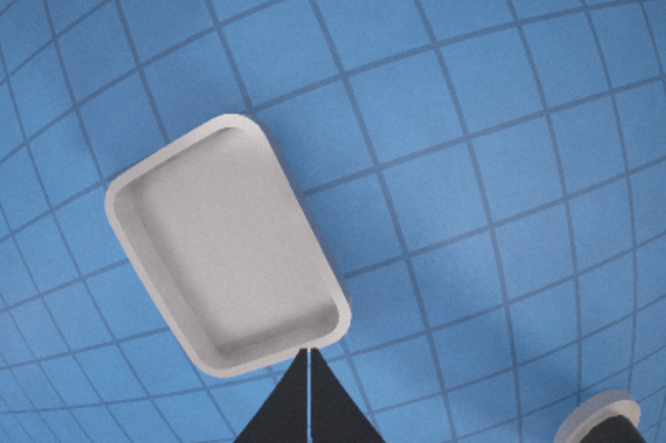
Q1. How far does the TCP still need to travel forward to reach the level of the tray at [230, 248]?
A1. 3.8 inches

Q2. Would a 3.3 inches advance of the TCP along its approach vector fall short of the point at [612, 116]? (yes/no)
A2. no

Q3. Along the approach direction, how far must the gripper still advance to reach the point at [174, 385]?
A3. 5.0 inches

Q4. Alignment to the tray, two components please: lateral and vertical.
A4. 1.9 inches to the left, 1.1 inches up

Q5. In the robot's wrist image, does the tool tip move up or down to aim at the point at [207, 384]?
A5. down

